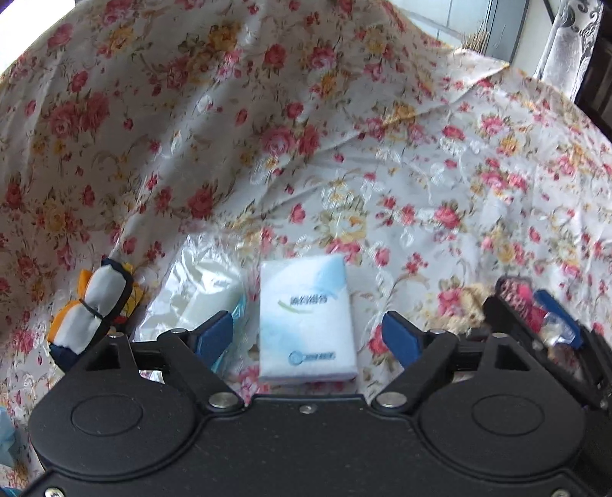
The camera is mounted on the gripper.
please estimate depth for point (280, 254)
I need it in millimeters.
Looking through the camera, point (280, 254) is about 204 millimeters away.
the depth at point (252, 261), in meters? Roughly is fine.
Measured from the camera, point (252, 261) is 0.20 meters away.
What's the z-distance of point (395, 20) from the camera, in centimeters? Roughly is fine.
Point (395, 20) appears at a camera distance of 26 centimeters.
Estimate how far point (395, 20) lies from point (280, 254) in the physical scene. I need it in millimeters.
The actual distance between point (280, 254) and point (395, 20) is close to 319 millimeters.
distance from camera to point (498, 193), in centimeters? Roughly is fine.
Point (498, 193) appears at a camera distance of 22 centimeters.
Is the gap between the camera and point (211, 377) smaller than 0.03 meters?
no
